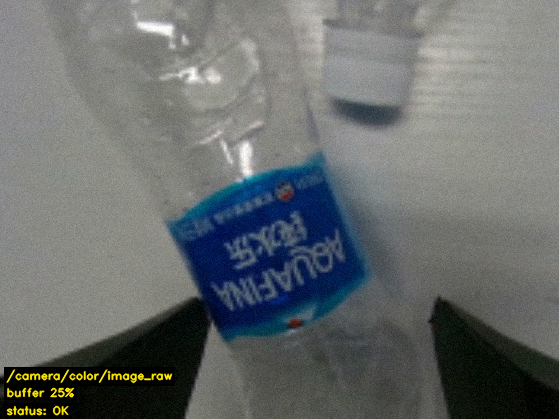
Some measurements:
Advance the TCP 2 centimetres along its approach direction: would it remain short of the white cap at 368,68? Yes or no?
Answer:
yes
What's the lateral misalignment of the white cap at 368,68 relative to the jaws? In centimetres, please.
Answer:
right: 1.5 centimetres
